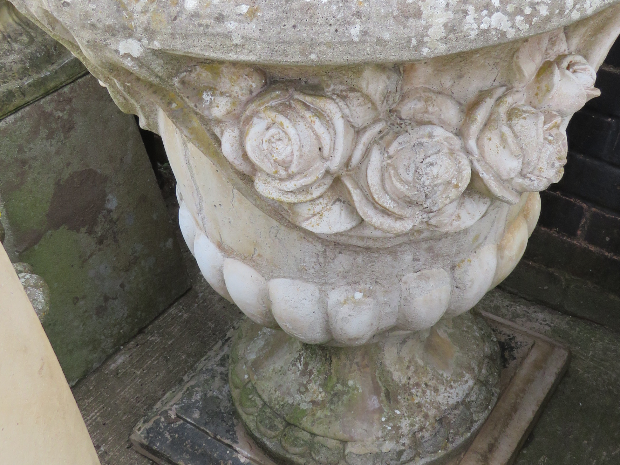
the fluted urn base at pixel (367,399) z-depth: 38 inches
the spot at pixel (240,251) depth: 33 inches
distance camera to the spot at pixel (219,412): 42 inches
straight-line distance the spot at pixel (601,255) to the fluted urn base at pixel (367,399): 16 inches
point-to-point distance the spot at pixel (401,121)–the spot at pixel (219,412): 20 inches
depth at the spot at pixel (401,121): 27 inches
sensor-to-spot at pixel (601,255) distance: 48 inches
